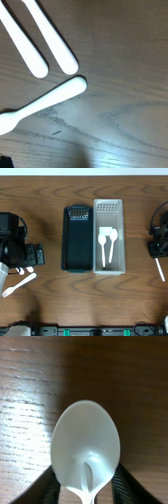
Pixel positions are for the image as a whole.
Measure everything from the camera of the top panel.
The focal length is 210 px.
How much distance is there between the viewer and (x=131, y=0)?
0.270 meters

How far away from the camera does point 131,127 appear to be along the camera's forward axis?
0.994 feet

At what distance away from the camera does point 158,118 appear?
0.299 metres

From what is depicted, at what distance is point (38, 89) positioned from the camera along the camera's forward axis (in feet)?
0.980

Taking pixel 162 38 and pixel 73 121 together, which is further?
pixel 73 121

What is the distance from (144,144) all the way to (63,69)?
0.162 metres

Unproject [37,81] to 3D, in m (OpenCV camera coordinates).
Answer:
(-0.062, -0.003, 0.297)

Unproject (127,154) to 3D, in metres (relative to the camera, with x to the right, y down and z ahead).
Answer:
(0.066, 0.106, 0.311)

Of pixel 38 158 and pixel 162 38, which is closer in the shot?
pixel 162 38

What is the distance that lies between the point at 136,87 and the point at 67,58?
3.97 inches

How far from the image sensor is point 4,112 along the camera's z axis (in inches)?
12.10

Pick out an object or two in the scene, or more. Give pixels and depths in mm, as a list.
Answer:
- forks (33,106): 302 mm

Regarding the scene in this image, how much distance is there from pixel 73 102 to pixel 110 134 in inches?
2.81

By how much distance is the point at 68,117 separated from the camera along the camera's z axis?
0.999ft

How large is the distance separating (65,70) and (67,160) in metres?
0.134

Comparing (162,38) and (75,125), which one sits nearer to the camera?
(162,38)

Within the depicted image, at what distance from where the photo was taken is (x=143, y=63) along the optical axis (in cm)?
28.5

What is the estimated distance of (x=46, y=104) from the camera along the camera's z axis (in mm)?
301
